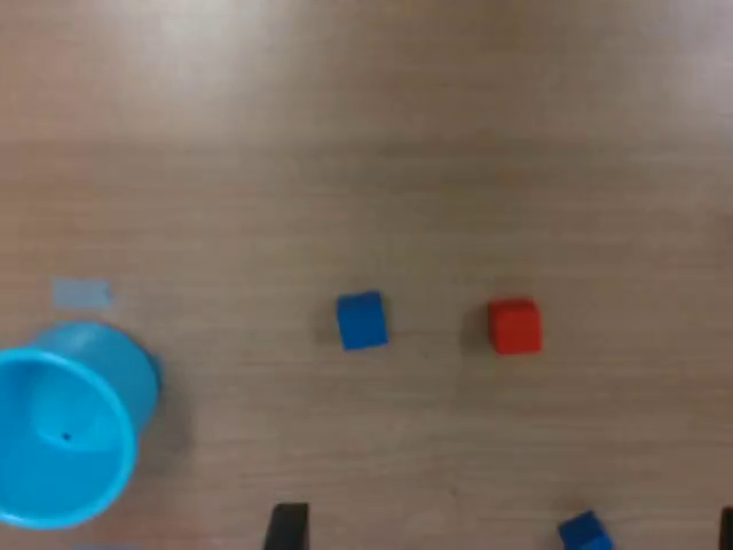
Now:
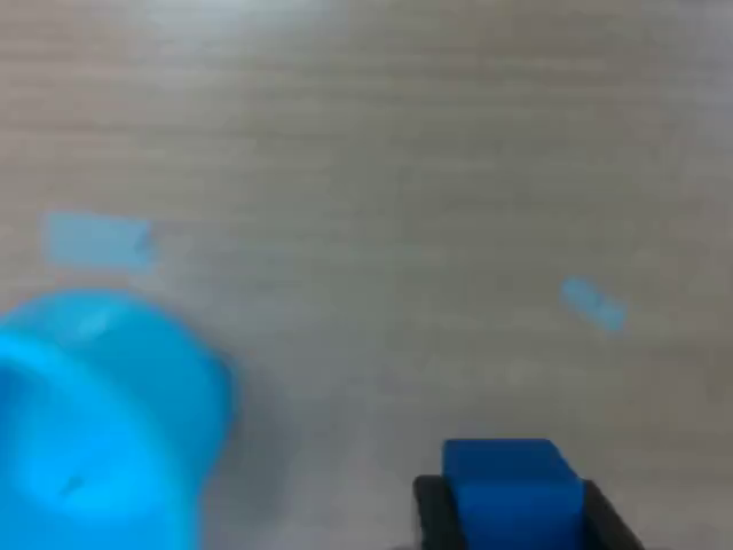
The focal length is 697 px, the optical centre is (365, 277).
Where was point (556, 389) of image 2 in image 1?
[342, 360]
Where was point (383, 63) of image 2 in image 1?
[228, 193]
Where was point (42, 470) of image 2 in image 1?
[50, 428]
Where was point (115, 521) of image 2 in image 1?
[95, 453]
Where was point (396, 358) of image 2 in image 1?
[252, 349]
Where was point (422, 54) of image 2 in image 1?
[248, 188]
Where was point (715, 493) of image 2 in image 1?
[436, 412]
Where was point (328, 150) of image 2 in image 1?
[202, 239]
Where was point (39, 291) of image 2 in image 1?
[42, 325]
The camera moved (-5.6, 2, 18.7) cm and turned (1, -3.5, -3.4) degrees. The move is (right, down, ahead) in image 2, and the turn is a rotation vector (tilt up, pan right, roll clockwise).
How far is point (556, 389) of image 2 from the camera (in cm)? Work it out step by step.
Same point in image 1: (342, 360)
Lens distortion: small
Corrected for the turn = (342, 360) rotated by (-1, 3.5, 3.4) degrees = (379, 372)
Parallax in x = 379 − 556 = -177 px
Pixels from centre = 379 − 365 = 14 px
Depth = (focal length × move right − pixels from centre × move ahead) ÷ parallax = (697 × (-5.6) − 14 × 18.7) ÷ (-177) = (-3903.2 − 261.8) ÷ (-177) = -4165 ÷ (-177) = 23.5 cm
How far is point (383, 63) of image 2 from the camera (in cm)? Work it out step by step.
Same point in image 1: (228, 193)
Lens distortion: small
Corrected for the turn = (228, 193) rotated by (-1, 3.5, 3.4) degrees = (277, 199)
Parallax in y = 199 − 63 = 136 px
Pixels from centre = 199 − 277 = -78 px
Depth = (focal length × move down − pixels from centre × move ahead) ÷ parallax = (697 × 2 − (-78) × 18.7) ÷ 136 = (1394 − (-1458.6)) ÷ 136 = 2852.6 ÷ 136 = 21.0 cm
